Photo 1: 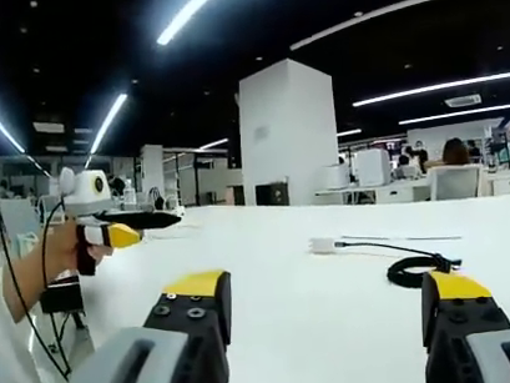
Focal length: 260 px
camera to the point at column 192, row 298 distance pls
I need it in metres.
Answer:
0.095 m
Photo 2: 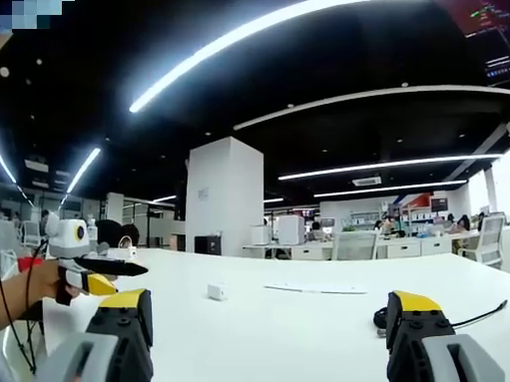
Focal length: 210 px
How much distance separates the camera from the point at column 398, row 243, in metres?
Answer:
1.922 m
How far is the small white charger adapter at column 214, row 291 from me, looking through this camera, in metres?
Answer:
0.463 m
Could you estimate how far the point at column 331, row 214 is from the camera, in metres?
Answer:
5.056 m
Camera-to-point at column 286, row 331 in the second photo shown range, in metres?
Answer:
0.269 m
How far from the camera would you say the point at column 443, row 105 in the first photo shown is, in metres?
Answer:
4.052 m
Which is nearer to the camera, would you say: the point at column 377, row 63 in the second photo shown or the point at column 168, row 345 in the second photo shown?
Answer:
The point at column 168, row 345 in the second photo shown
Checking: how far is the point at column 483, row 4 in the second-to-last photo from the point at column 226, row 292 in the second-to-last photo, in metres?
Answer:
3.641 m
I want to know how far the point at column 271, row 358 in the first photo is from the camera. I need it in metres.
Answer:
0.203 m
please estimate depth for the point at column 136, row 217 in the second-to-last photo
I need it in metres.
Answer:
0.413 m
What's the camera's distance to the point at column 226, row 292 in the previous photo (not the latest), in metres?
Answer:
0.106 m
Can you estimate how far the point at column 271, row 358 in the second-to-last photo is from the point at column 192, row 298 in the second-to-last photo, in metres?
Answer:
0.156 m
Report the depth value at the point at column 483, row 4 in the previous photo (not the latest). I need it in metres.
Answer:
1.566 m
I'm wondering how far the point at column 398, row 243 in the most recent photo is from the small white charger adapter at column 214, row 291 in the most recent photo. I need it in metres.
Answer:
2.263 m
